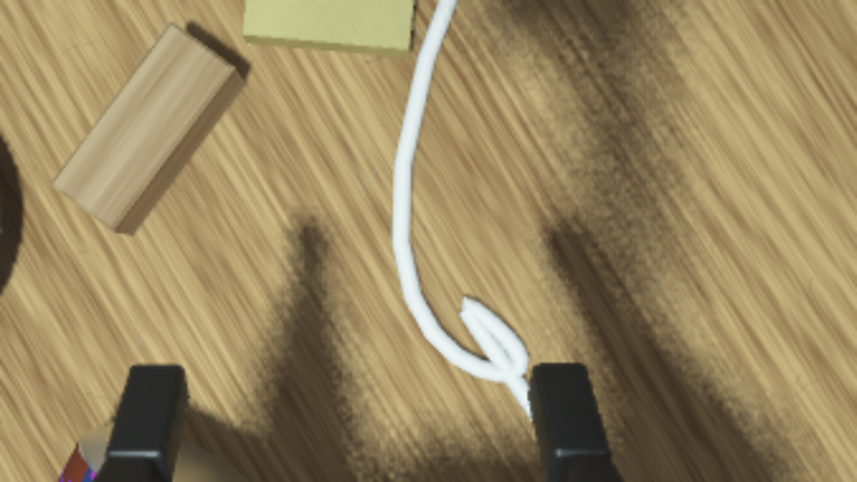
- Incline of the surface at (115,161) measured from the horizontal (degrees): 0°
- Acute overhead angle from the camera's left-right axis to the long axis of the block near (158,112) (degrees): 54°
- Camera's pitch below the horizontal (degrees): 86°
